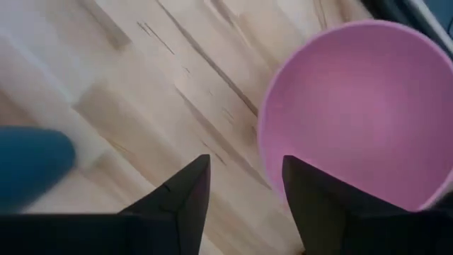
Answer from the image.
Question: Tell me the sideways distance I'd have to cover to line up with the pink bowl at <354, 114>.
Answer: 11.7 cm right

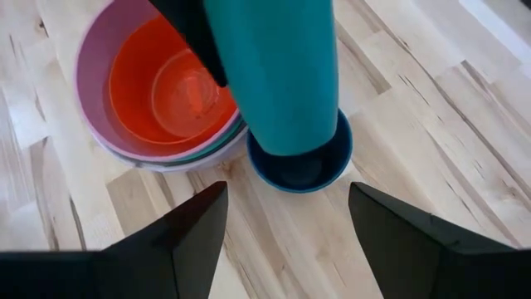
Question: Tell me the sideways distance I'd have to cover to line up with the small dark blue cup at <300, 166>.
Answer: 2.6 cm right

